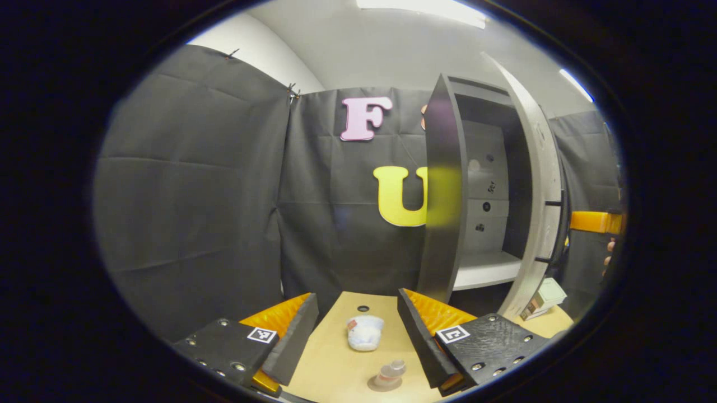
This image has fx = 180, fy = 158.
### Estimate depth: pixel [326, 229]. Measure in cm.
88.6

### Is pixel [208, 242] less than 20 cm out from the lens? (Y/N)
N

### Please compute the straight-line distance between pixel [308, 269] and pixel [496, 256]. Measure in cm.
90.9

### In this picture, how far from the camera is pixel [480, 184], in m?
0.605

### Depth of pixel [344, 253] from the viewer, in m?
0.874

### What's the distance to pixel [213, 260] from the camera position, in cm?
53.8

